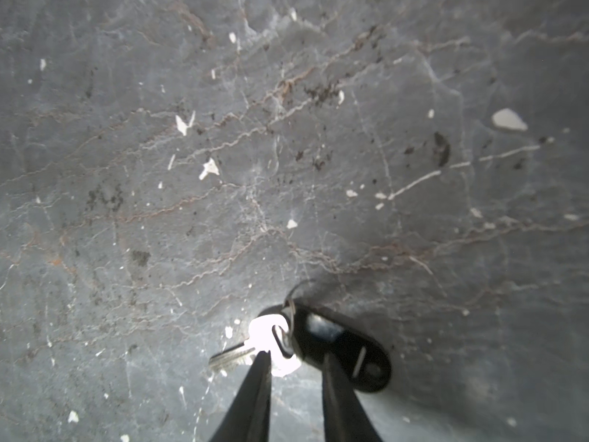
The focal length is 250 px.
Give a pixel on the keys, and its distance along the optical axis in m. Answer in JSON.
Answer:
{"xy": [340, 344], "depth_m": 0.099}

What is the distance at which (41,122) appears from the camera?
155mm

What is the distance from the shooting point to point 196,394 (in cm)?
13.0

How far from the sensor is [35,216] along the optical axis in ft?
0.55

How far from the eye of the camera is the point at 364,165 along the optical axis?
0.09 m

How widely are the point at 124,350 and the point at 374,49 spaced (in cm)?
19.1

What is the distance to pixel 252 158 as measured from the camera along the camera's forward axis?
0.347 ft

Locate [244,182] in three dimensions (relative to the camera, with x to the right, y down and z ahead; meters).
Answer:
(-0.022, -0.016, 0.108)

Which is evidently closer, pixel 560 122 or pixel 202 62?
pixel 560 122

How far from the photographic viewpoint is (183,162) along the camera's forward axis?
0.390 feet

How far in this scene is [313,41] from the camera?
92mm

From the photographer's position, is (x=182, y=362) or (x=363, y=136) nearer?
(x=363, y=136)

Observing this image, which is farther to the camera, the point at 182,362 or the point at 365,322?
the point at 182,362

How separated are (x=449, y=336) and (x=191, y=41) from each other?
153mm

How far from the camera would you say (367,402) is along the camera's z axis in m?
0.10

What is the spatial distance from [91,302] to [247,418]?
0.479 ft

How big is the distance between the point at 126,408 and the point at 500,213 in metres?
0.21

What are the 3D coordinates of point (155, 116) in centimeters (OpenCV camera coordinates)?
(-6.8, -4.8, 12.2)
